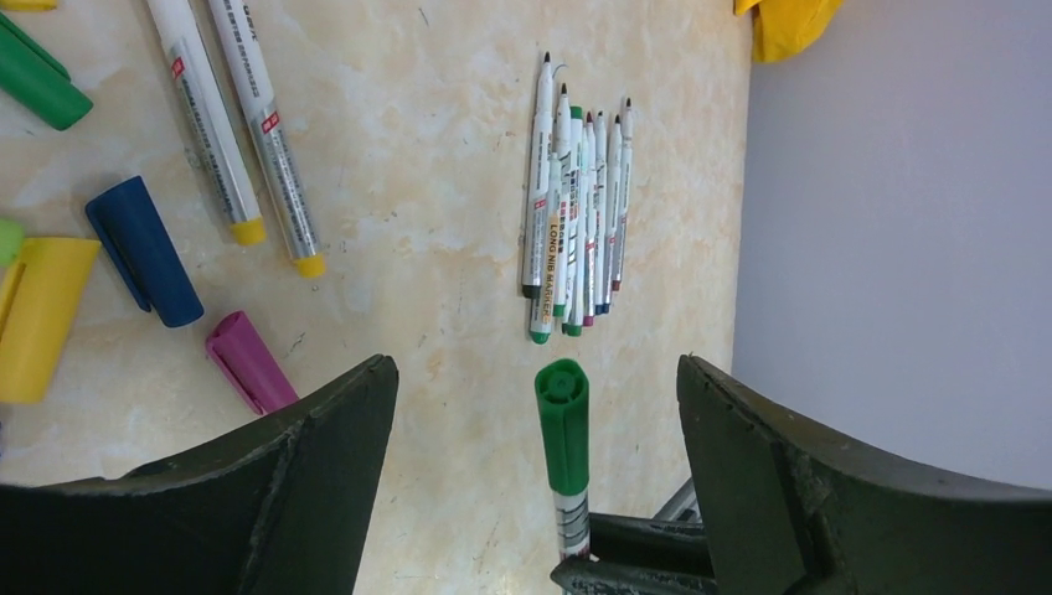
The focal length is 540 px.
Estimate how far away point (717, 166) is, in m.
0.565
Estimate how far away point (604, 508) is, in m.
0.416
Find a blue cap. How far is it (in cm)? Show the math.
Location: (122, 211)
Opposite edges: (110, 189), (175, 326)
Apparent size = sqrt((175 - 110)**2 + (326 - 189)**2) = 152 px
Actual size ~ 4.0 cm
Depth = focal length * actual size / apparent size = 540 * 4.0 / 152 = 14.2 cm
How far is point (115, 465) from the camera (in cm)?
15.1
